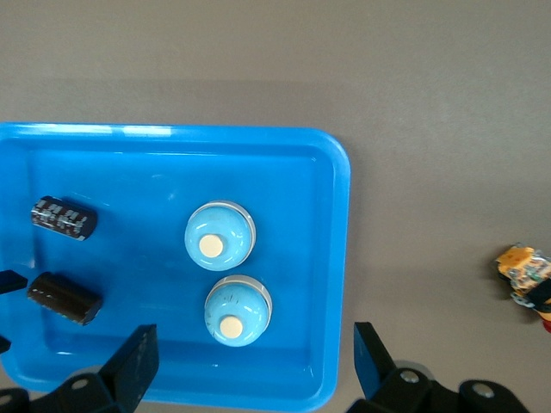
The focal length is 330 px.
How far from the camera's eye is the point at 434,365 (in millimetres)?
327

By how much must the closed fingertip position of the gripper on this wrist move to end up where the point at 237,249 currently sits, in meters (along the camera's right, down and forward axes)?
(-0.024, -0.023, 0.126)

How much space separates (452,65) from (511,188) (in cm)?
12.0

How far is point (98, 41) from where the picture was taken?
0.983ft

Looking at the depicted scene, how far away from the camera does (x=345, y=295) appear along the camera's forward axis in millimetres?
322

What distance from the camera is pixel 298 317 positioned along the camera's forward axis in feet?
1.079

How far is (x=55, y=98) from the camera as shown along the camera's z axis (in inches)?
12.27

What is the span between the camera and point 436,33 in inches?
10.89

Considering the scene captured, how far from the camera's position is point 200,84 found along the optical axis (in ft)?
0.982

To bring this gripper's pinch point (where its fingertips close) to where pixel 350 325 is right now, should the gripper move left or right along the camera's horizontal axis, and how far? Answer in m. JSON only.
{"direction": "right", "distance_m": 0.083}

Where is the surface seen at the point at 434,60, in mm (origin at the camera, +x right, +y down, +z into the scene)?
(133, -125, 280)

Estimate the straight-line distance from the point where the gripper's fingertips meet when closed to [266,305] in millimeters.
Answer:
147

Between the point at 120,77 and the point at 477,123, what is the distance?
1.055ft

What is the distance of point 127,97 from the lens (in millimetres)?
306

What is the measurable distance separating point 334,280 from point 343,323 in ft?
0.218

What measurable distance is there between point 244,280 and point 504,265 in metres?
0.231

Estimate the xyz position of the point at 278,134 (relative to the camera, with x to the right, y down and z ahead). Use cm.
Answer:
(0.1, -5.9, 26.8)

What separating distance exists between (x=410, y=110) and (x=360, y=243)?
12.7 centimetres

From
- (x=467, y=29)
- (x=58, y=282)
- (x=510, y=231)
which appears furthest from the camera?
(x=58, y=282)

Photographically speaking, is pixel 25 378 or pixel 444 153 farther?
pixel 25 378

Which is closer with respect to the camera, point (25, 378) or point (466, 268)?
point (466, 268)

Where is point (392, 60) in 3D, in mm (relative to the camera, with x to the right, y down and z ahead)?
(98, -126, 283)

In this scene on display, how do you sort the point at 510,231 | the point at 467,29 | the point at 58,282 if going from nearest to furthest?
1. the point at 467,29
2. the point at 510,231
3. the point at 58,282

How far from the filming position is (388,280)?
0.316 metres

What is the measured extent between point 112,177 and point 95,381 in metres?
0.250

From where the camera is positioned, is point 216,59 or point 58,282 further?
point 58,282

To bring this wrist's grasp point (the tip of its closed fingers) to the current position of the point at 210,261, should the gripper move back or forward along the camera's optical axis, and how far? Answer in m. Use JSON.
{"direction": "forward", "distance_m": 0.126}
